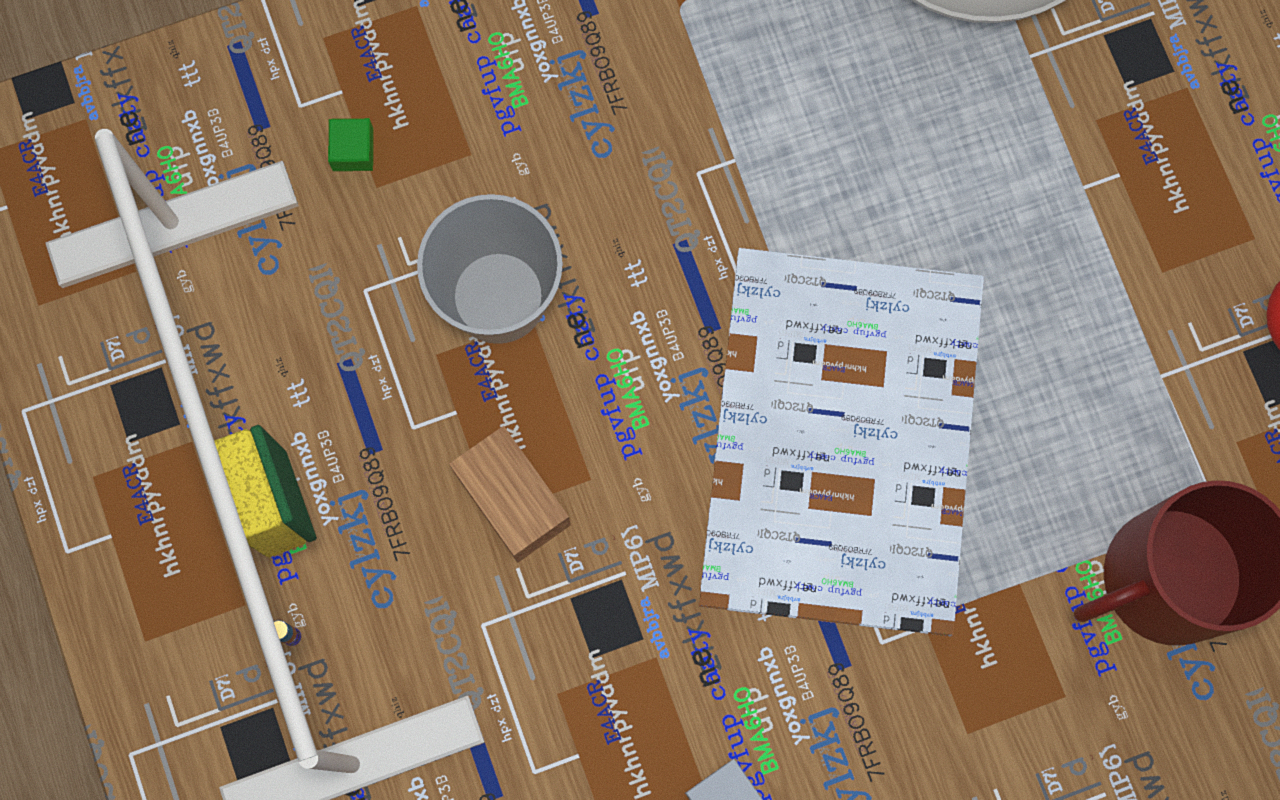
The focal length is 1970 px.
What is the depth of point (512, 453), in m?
1.210
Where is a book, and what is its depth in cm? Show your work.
Pixel: (843, 442)
Endpoints: (825, 621), (865, 262)
Size in the image = sqrt((865 - 825)^2 + (621 - 262)^2) = 361 px
True size ≈ 23.1 cm
Distance from the camera = focal length * true size / size in the image = 1970 * 23.1 / 361 = 126.1 cm
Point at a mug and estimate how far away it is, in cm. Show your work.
Pixel: (1194, 565)
Endpoints: (1177, 493), (1177, 645)
Size in the image = 645 - 493 = 152 px
True size ≈ 9.1 cm
Distance from the camera = focal length * true size / size in the image = 1970 * 9.1 / 152 = 117.9 cm
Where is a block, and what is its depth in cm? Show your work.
Pixel: (510, 494)
Endpoints: (476, 445), (545, 542)
Size in the image = sqrt((545 - 476)^2 + (542 - 445)^2) = 119 px
True size ≈ 7.4 cm
Distance from the camera = focal length * true size / size in the image = 1970 * 7.4 / 119 = 122.5 cm
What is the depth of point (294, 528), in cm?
110.0
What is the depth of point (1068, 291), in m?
1.271
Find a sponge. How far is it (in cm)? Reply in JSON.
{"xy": [265, 491], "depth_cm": 107.8}
